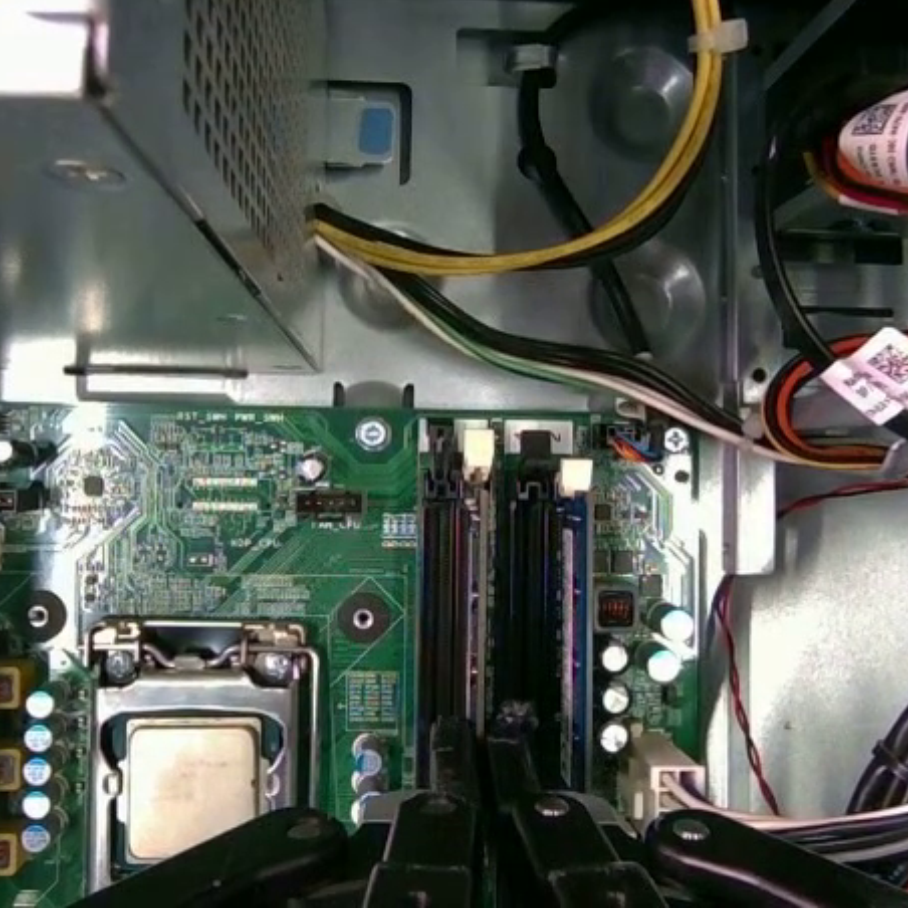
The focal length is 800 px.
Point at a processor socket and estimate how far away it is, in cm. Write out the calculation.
Location: (193, 768)
Opposite edges: (125, 790), (262, 790)
Size in the image = 262 - 125 = 137 px
Real size ≈ 3.0 cm
Distance = focal length * real size / size in the image = 800 * 3.0 / 137 = 17.5 cm
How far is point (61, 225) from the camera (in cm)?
7.5
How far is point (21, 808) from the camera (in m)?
0.178
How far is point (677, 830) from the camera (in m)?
0.093
